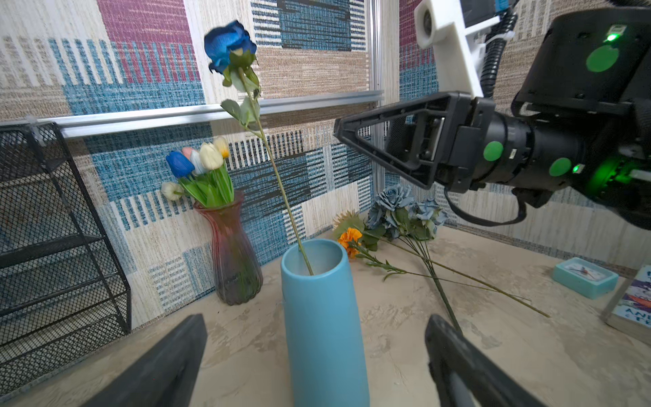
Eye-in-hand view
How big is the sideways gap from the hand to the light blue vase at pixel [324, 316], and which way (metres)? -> right by 0.013 m
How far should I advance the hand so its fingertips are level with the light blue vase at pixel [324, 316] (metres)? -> 0.083 m
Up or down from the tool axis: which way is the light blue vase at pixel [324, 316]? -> down
